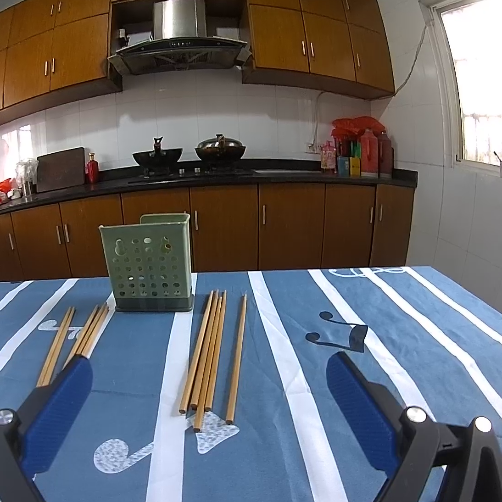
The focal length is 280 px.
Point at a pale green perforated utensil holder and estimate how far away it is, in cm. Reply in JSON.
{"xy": [147, 255], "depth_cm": 40.5}
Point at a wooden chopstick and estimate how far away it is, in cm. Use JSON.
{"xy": [241, 324], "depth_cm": 39.6}
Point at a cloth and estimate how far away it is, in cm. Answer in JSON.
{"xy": [269, 492], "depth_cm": 17.0}
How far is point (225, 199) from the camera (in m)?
1.493
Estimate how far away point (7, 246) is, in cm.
146.7
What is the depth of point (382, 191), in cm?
151.6
